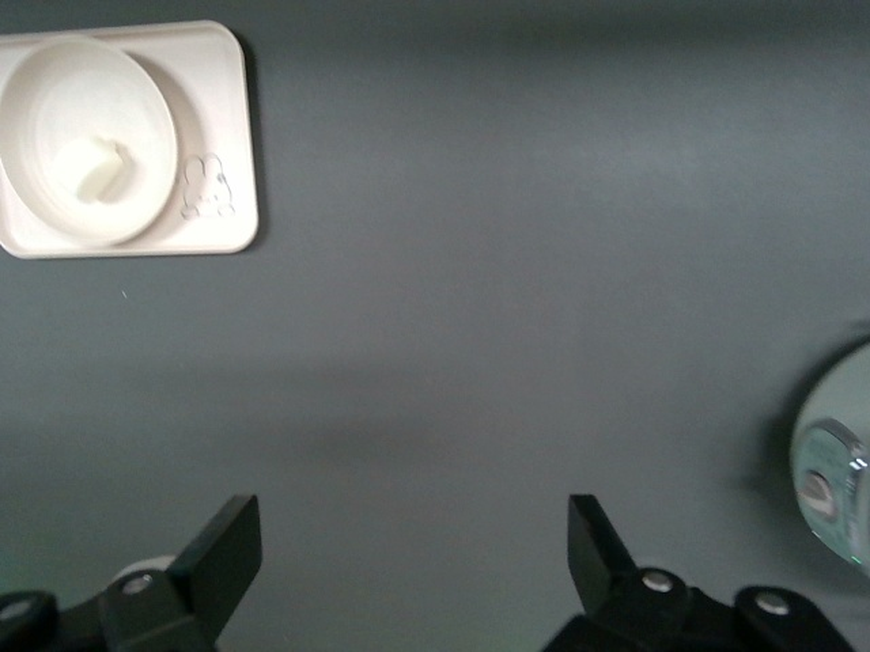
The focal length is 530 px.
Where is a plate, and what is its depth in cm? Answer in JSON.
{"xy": [76, 91], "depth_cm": 53.9}
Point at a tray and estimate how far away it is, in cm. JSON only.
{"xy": [195, 60], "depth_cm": 52.1}
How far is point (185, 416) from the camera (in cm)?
60.1
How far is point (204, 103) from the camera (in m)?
0.53
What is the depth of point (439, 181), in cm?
52.0
